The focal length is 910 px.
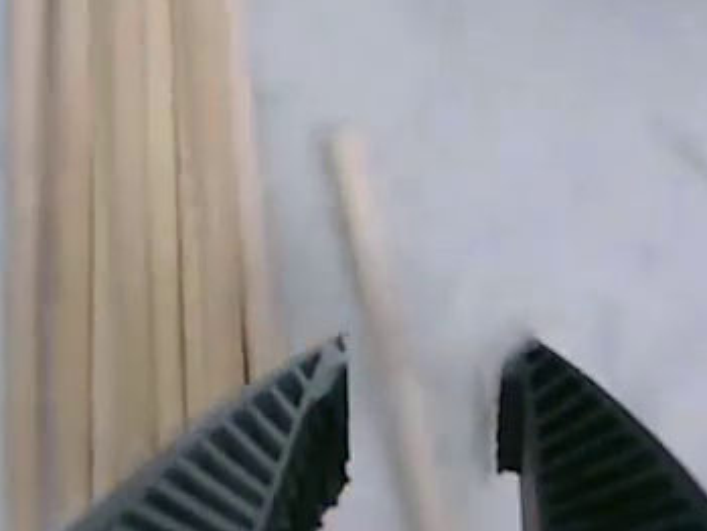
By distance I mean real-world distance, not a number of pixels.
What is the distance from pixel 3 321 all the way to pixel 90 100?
0.137ft

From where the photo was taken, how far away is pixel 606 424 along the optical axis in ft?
0.352

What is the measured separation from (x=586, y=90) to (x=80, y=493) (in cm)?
11.2

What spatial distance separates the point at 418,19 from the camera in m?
0.139

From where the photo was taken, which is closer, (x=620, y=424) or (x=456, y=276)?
(x=620, y=424)

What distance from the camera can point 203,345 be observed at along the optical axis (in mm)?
157

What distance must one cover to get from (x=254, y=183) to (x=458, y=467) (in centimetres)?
5.9

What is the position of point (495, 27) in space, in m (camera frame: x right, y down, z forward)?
(0.022, -0.037, 0.138)

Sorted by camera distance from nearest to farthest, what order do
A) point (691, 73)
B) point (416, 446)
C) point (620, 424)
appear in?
point (620, 424) < point (691, 73) < point (416, 446)

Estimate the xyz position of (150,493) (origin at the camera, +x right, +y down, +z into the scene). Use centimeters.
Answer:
(-2.1, 2.4, 10.0)

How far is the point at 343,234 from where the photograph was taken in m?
0.149

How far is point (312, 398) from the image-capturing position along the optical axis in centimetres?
11.7

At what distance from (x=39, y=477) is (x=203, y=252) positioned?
52 millimetres

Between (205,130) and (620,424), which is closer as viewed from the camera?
(620,424)

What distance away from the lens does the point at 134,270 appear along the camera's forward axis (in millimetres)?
154

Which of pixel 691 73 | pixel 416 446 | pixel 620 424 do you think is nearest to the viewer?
pixel 620 424

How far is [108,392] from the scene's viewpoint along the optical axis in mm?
161

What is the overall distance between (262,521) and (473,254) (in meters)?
0.065

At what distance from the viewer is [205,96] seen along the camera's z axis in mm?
146

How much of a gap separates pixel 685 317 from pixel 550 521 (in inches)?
2.48

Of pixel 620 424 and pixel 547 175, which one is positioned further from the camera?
pixel 547 175

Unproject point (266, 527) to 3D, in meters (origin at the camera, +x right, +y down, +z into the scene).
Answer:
(-0.009, 0.027, 0.097)

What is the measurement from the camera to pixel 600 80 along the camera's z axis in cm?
13.8
